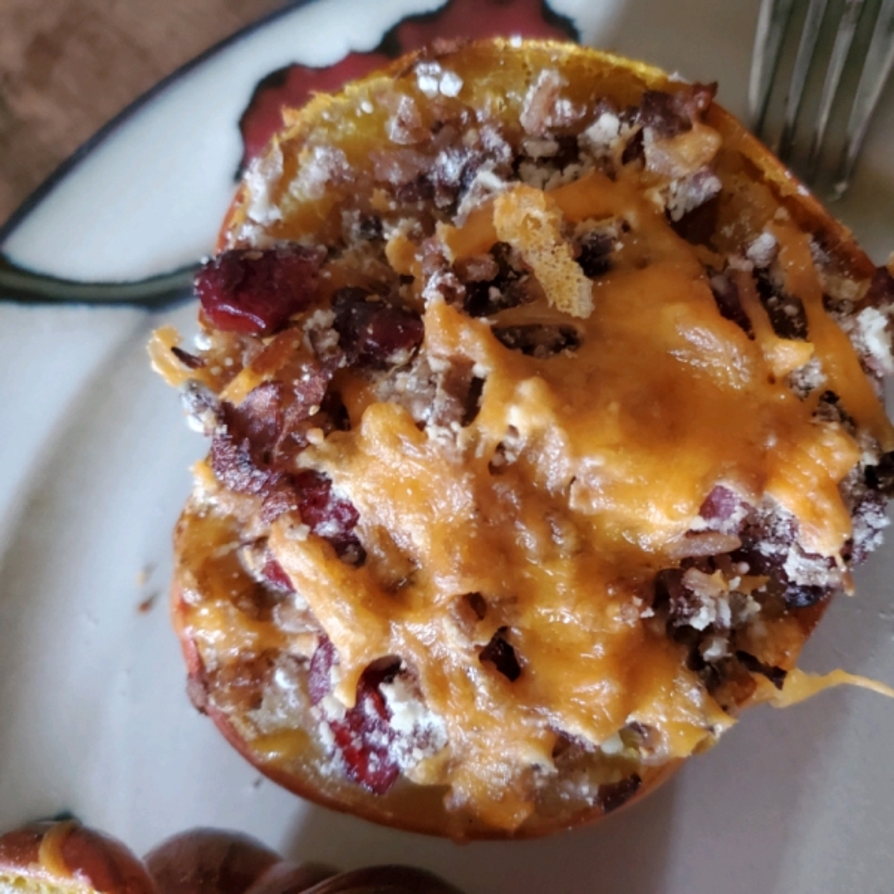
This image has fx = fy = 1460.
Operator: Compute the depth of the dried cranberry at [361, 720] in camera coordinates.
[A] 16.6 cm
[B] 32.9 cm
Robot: A
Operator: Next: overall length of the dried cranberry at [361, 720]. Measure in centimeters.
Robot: 1.9 cm
